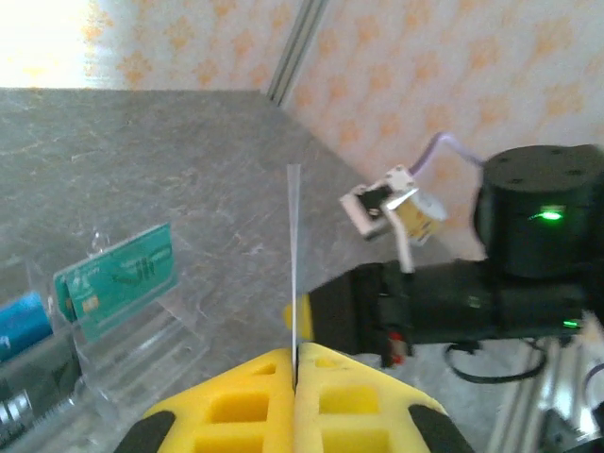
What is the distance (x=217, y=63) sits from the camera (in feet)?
2.332

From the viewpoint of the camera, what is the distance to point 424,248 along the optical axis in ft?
2.087

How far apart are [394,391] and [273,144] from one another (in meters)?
0.641

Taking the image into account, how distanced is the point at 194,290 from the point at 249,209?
0.165 m

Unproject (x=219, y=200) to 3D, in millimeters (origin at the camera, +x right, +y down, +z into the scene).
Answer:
(-105, -36, 500)

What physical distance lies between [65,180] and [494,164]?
1.388 feet

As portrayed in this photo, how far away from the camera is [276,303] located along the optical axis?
16.26 inches

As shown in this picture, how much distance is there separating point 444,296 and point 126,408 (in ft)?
0.805

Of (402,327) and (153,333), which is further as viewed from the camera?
(153,333)

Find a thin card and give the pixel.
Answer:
[293,264]

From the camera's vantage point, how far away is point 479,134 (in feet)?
2.086

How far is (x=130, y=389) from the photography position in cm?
28.7

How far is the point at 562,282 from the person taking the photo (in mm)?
224

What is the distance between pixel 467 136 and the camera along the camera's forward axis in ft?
2.128

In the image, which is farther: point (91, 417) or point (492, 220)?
point (91, 417)

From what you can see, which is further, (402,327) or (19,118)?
(19,118)

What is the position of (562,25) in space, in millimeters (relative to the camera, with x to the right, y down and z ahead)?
(385, -293, 535)

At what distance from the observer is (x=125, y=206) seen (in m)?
0.422
